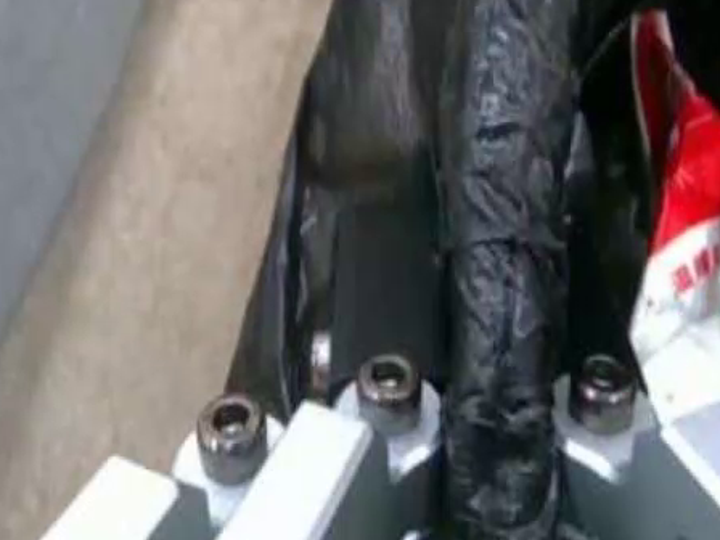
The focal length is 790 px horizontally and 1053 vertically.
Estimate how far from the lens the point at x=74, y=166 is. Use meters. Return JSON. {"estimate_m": 0.551}
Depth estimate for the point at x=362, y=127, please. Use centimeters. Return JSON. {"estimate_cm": 12.9}
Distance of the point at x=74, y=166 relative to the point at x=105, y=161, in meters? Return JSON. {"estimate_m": 0.021}
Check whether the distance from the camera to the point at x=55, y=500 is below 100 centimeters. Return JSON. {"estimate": true}
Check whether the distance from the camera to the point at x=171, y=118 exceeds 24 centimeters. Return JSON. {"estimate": true}
